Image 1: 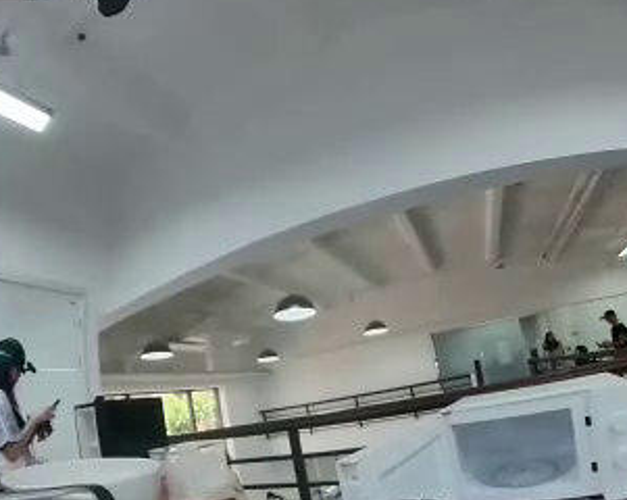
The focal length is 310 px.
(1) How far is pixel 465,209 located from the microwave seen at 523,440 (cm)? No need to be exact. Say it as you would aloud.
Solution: Four hundred forty-two centimetres
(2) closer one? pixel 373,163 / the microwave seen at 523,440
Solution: The microwave seen at 523,440
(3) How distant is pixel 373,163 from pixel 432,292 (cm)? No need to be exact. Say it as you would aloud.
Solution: Four hundred thirty centimetres
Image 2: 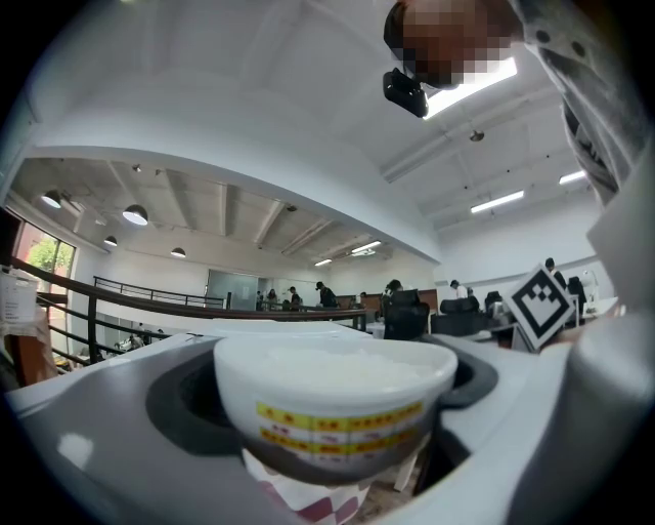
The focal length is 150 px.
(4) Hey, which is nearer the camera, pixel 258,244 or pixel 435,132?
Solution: Pixel 435,132
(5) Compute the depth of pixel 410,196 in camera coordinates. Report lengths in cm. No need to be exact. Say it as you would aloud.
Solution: Three hundred twenty-seven centimetres
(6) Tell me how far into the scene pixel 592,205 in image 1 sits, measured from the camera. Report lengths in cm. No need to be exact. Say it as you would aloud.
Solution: Three hundred sixty-eight centimetres
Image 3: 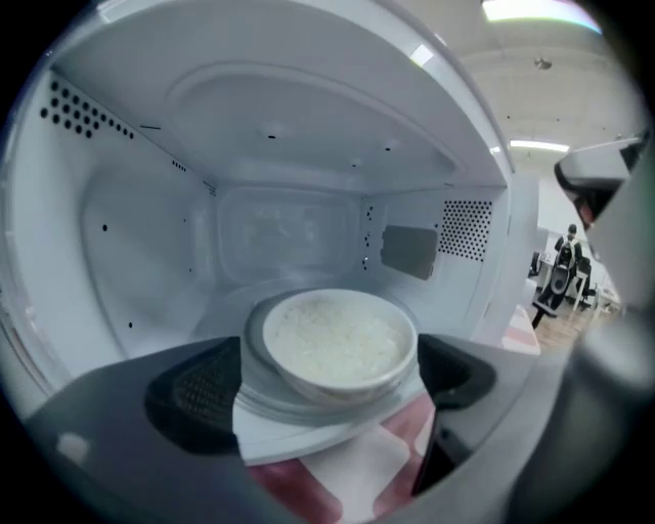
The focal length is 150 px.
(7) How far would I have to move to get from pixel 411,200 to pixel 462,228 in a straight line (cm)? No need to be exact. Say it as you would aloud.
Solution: Nine centimetres
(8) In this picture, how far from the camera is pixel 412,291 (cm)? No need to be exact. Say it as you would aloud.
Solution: Twenty-one centimetres
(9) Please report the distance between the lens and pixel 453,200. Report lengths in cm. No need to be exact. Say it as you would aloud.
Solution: Fifteen centimetres
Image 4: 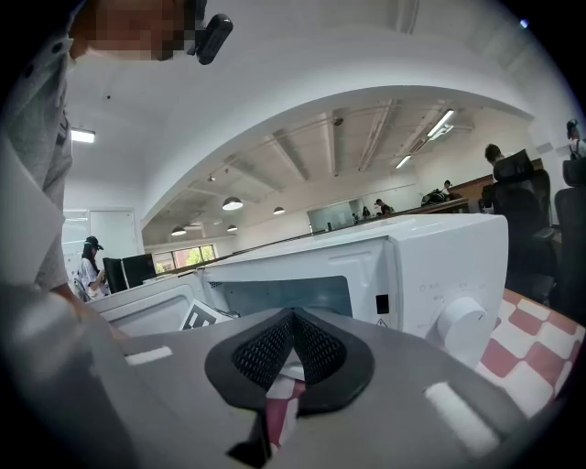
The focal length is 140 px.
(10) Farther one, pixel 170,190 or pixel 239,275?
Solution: Pixel 170,190
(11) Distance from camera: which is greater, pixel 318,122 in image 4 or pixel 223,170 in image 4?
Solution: Pixel 223,170 in image 4
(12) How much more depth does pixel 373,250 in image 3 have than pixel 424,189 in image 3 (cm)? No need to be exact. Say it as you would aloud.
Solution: Twelve centimetres
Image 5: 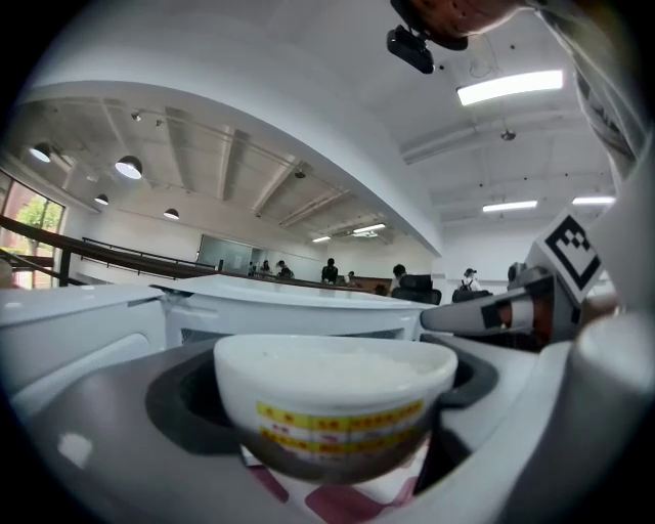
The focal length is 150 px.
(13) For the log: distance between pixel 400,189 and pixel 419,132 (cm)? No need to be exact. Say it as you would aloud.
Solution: One hundred thirteen centimetres
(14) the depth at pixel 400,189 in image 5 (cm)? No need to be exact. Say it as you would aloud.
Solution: Two hundred twenty centimetres
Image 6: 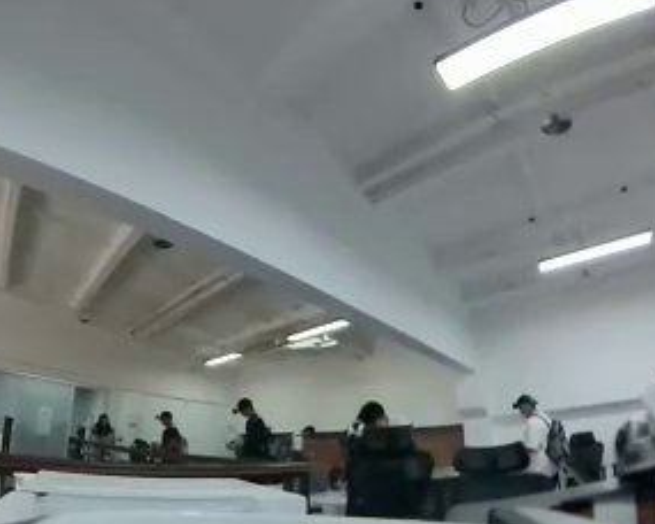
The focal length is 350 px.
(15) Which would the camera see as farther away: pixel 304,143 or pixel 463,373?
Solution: Pixel 463,373
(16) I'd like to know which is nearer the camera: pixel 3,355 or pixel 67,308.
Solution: Pixel 3,355
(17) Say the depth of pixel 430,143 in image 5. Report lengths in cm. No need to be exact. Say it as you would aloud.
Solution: One hundred ninety-four centimetres
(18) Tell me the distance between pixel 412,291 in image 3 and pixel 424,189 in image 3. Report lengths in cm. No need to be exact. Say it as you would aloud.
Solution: Fifteen centimetres
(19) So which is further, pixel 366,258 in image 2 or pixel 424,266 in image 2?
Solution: Pixel 366,258 in image 2
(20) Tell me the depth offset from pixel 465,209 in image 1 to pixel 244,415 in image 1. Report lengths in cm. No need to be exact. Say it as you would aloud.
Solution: One hundred fifty-two centimetres
